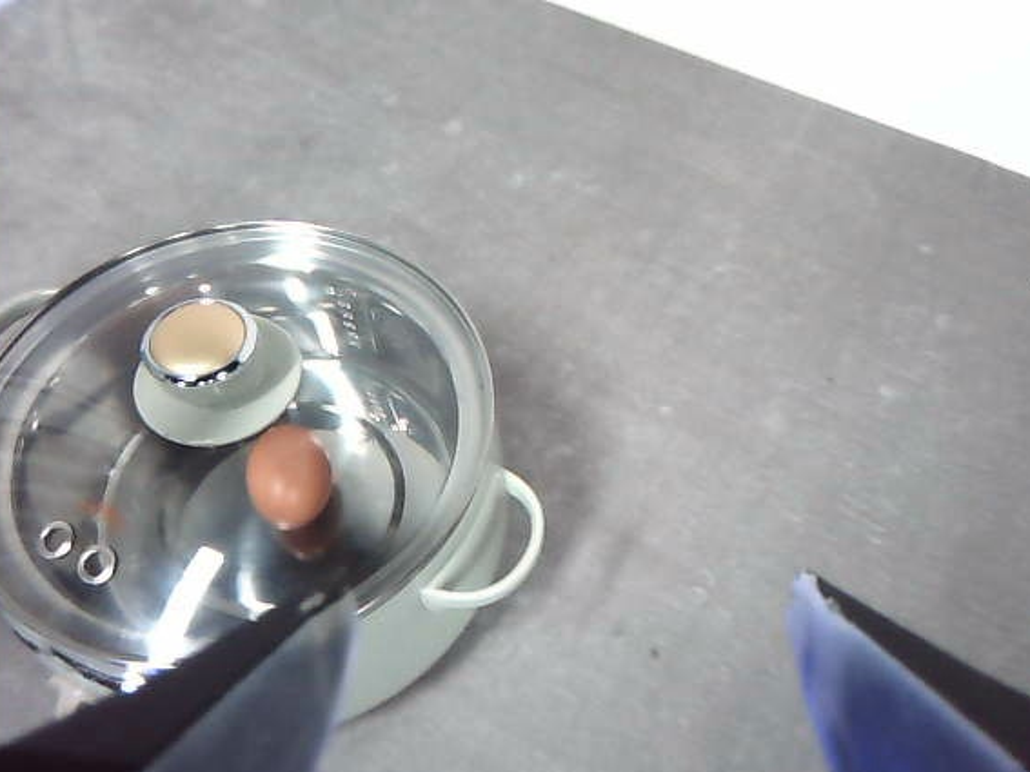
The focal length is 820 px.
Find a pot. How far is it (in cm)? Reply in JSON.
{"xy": [415, 642], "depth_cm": 39.2}
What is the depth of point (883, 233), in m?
0.650
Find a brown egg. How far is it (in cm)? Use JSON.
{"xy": [287, 476], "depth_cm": 42.3}
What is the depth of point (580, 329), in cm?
58.9
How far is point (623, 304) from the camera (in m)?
0.603
